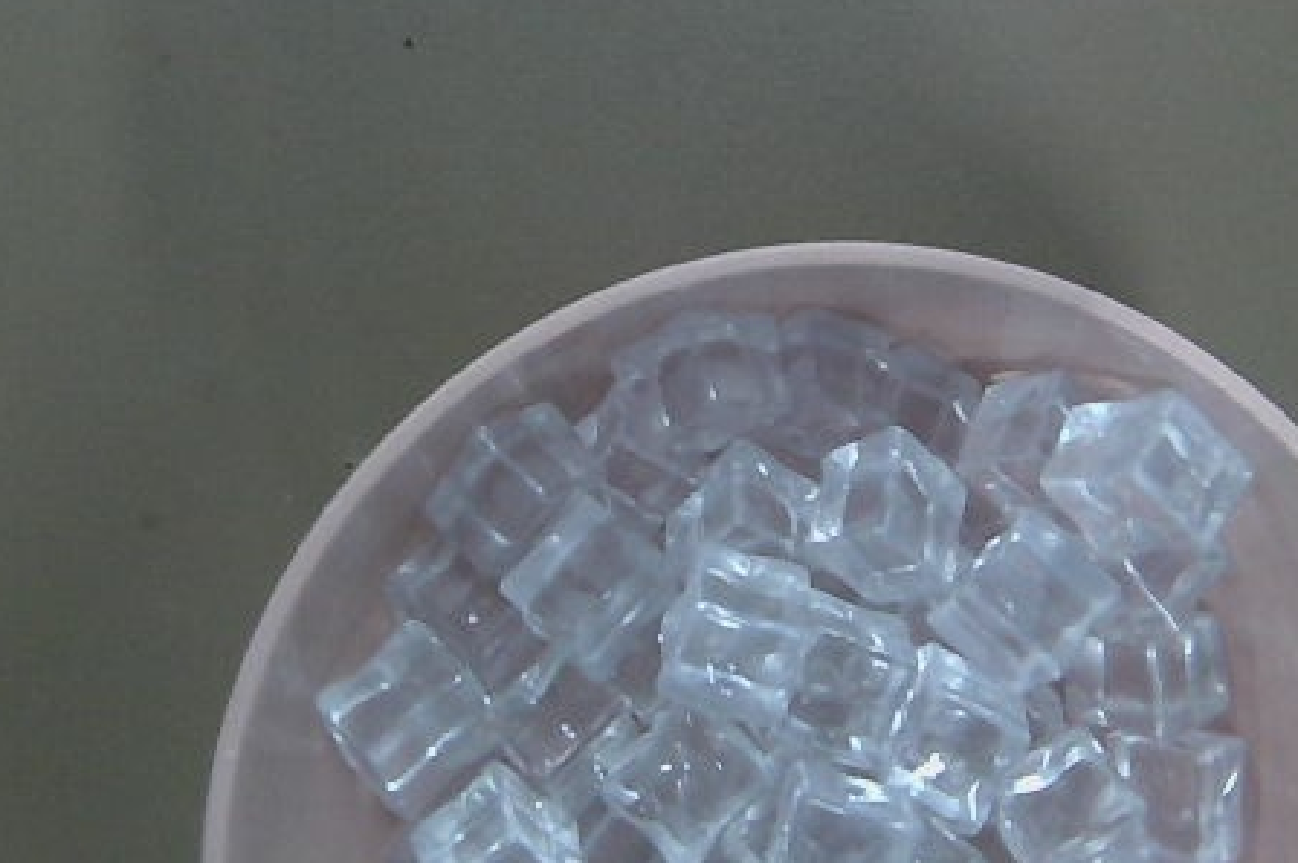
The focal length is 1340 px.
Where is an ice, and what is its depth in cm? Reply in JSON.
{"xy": [412, 716], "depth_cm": 24.2}
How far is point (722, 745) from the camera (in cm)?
24.4
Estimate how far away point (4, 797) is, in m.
0.305
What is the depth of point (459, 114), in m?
0.304
